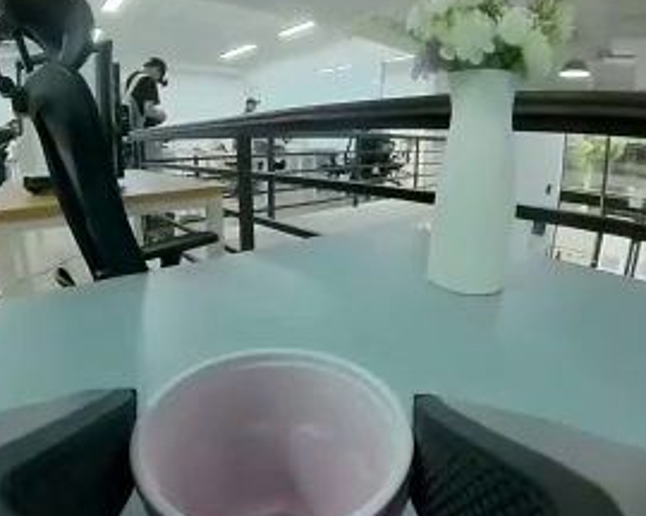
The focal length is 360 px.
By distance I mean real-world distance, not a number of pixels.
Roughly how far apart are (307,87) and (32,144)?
18.971 ft

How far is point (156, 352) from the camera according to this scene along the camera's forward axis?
0.923ft

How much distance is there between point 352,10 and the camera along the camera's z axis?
3.611 metres

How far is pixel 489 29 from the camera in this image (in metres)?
0.295

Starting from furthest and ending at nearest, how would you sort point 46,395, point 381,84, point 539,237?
point 539,237 > point 381,84 > point 46,395

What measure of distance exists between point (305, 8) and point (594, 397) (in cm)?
397.6

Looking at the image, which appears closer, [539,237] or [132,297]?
[132,297]

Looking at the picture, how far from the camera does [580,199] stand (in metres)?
6.072

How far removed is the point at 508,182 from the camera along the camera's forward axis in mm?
368

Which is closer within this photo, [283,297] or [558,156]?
[283,297]

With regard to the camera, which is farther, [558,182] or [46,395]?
[558,182]

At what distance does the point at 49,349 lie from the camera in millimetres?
262

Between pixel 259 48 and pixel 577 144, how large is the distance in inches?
243.62

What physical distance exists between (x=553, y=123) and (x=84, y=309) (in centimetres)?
79.4

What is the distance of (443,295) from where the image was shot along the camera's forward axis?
40.3cm

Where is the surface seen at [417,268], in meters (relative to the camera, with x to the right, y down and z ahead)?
(0.127, 0.015, 0.484)

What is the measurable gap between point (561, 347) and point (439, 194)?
202mm

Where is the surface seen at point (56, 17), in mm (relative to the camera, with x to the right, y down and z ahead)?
(-344, -312, 337)

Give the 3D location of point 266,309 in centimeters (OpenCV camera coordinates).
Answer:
(-5.7, 5.3, 36.6)

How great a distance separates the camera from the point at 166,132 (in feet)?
6.149

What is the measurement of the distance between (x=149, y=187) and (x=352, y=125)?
751mm

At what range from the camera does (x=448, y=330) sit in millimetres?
332

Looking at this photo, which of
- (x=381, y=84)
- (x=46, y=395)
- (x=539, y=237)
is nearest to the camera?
(x=46, y=395)
